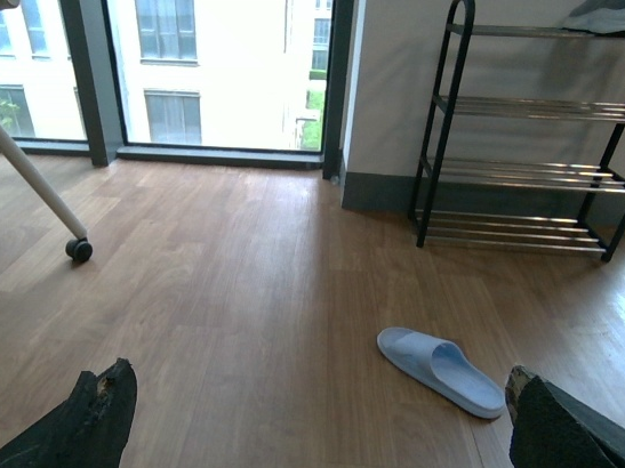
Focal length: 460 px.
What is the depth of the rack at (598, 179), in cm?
127.2
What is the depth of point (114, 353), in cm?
83.0
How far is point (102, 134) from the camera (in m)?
1.68
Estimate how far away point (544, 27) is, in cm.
101.1
